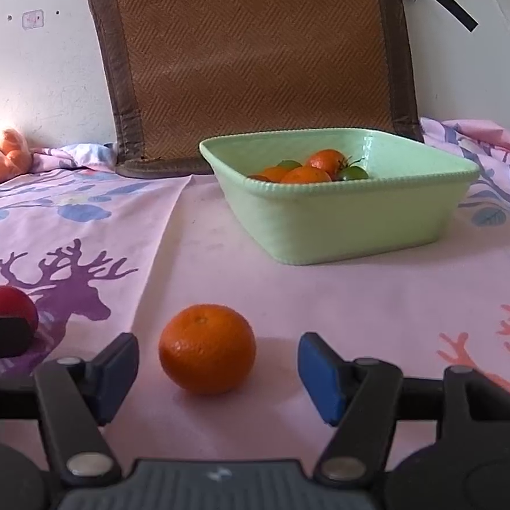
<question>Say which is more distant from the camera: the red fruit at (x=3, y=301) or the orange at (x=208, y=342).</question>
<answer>red fruit</answer>
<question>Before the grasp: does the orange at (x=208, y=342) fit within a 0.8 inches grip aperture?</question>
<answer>Nope</answer>
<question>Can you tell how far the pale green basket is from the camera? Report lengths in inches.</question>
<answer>8.8</answer>
